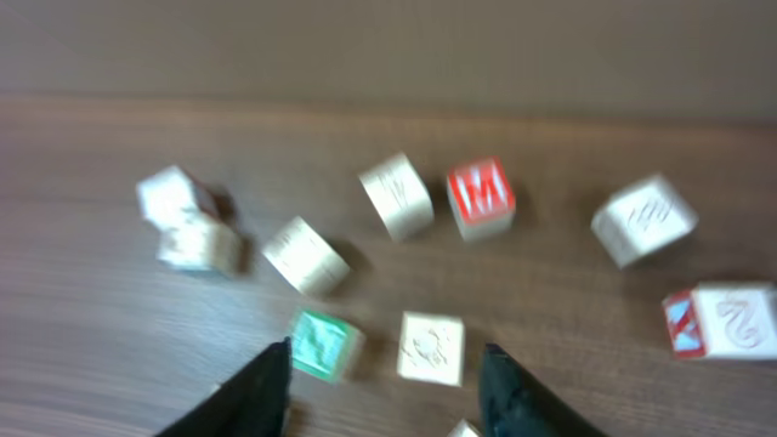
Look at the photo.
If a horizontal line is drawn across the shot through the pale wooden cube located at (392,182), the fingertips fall below it.
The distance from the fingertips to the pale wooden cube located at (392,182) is 6.0 in.
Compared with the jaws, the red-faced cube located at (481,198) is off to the right.
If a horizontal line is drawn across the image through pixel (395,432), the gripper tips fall above it.
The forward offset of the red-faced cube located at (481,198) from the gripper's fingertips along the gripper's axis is 5.4 in.
